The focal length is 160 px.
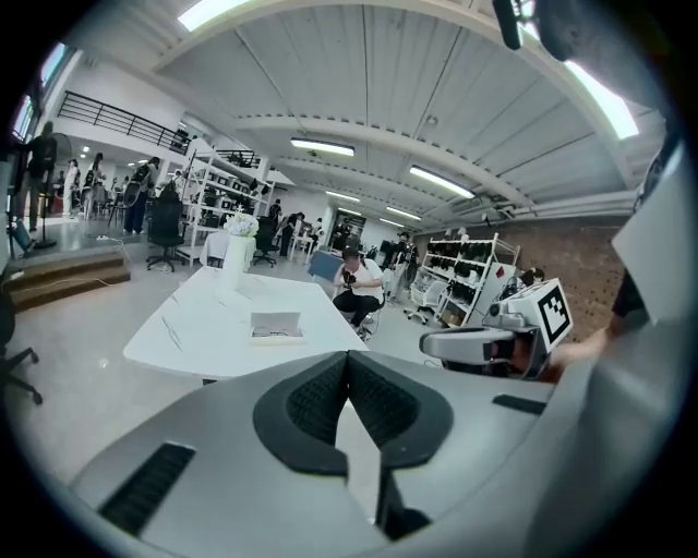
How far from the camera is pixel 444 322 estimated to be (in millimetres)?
3211

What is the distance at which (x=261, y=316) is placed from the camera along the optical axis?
48.8 cm

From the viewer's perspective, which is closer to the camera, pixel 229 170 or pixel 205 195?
pixel 205 195

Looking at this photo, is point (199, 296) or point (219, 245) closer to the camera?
point (199, 296)

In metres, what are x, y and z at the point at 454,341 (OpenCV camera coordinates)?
(0.114, 0.072, 0.148)

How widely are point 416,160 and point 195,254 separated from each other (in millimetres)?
4285

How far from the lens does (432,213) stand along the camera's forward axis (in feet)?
14.631

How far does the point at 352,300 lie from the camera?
206.5cm

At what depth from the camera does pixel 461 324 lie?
8.367 feet

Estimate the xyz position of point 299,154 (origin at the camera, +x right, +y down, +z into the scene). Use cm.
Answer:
(-120.3, -307.6, 359.9)

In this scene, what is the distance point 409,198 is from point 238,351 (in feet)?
16.619

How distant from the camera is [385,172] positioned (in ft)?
11.763

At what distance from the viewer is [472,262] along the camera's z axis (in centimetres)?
271.2

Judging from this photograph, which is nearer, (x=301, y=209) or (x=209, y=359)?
(x=209, y=359)

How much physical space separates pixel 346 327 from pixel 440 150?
2.868 m

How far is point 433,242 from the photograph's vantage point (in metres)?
4.544

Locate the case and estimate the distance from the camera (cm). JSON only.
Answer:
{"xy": [276, 324], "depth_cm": 50.6}

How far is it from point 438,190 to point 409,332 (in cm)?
340.0
